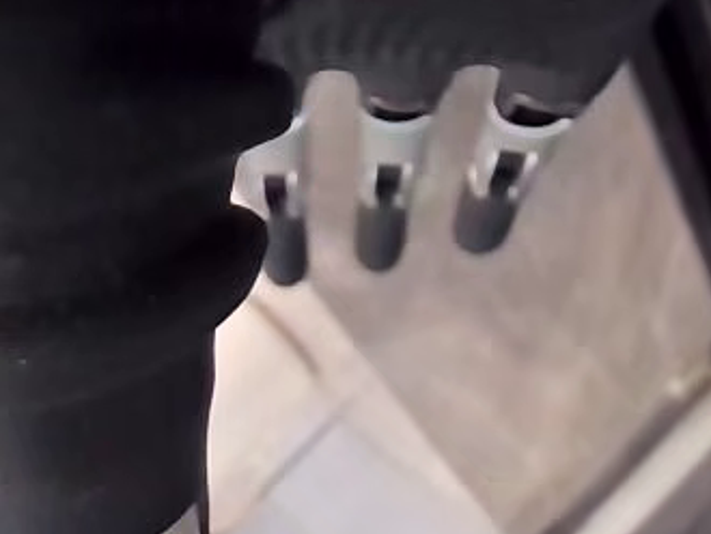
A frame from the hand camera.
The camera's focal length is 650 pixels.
How far into the scene is point column 649, row 440, counting from the camera? A rough figure will do. Tell me briefly.

Estimated at 1013 millimeters.

What's the distance from my viewpoint to point column 182, row 515? A rough figure will do. Answer in a sentence.

Its depth is about 82 millimeters.

What is the Euclidean distance between point column 20, row 399 and point column 182, row 515? A rough figure will do. Tell me briefly.

Best guess: 32 millimeters.

Is the separation between point column 78, row 130 and the camera under 100 millimeters? Write 1 for yes and 0 for no.

1

Is it point column 552, row 115 or point column 20, row 399 that's farther from the camera? Tell me briefly.

Looks like point column 552, row 115.

depth of point column 173, row 492
A rough figure will do. Tell me briefly.

79 millimeters.

How far into the scene is point column 188, row 257, counting from the camera? A rough figure will do. Answer in a sentence.

It's roughly 66 millimeters from the lens.

